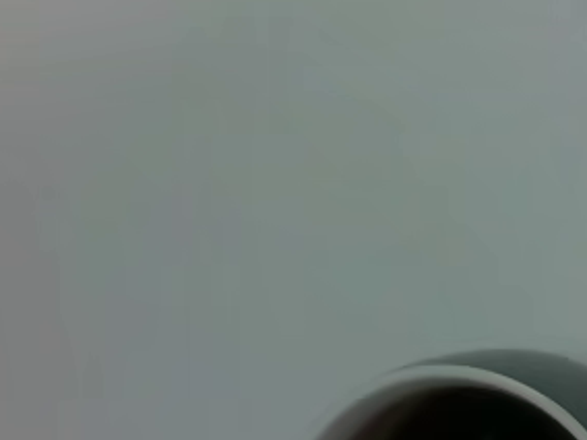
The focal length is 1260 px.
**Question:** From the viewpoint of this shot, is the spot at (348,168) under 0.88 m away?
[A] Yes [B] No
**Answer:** A

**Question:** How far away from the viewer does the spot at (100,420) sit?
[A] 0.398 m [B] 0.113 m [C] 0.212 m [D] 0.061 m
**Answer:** A

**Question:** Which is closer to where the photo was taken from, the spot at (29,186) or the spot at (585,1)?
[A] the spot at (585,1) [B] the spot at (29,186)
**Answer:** A

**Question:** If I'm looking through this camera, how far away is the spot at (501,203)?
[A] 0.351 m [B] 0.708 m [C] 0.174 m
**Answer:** A

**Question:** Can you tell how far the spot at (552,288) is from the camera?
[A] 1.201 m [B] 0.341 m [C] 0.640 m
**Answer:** B

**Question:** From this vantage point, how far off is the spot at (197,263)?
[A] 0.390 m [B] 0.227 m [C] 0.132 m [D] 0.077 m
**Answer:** A

